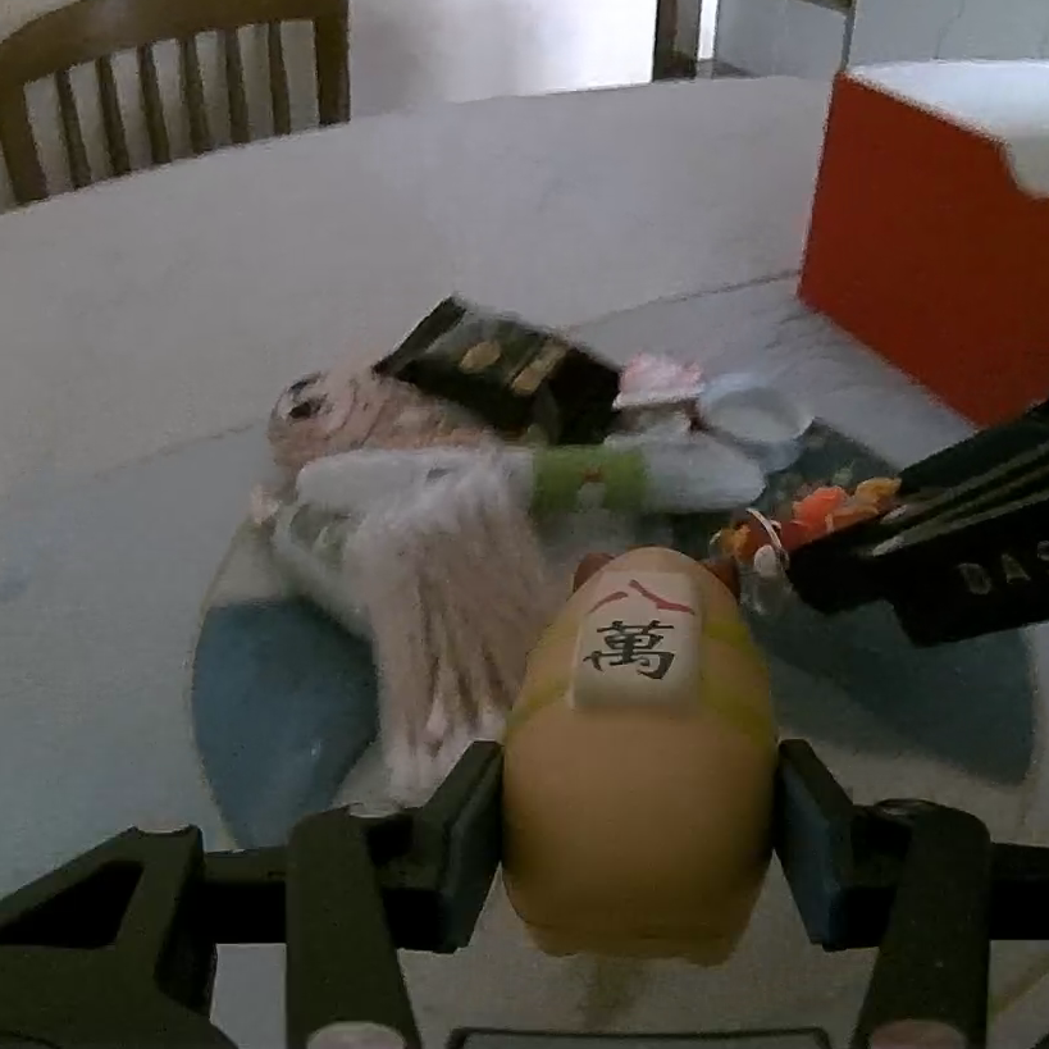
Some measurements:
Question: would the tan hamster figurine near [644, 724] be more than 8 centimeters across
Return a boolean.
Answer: false

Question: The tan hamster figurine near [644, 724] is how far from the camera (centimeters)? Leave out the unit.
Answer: 13.2

